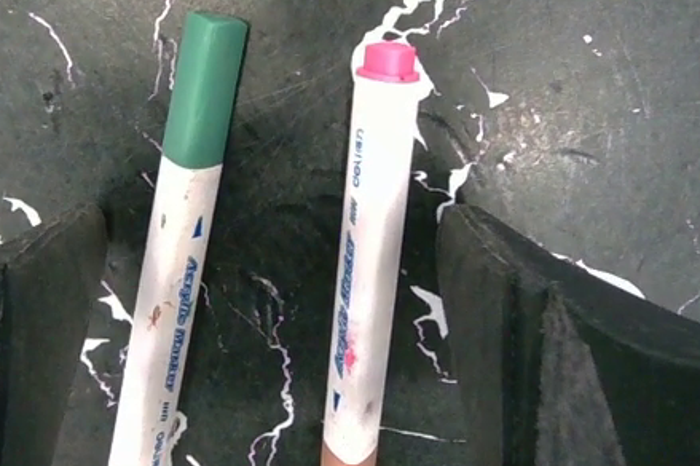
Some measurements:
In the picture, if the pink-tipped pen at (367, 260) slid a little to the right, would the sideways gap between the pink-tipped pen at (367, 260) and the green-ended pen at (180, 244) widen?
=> yes
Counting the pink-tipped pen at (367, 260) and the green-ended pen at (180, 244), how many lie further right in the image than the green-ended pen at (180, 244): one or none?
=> one
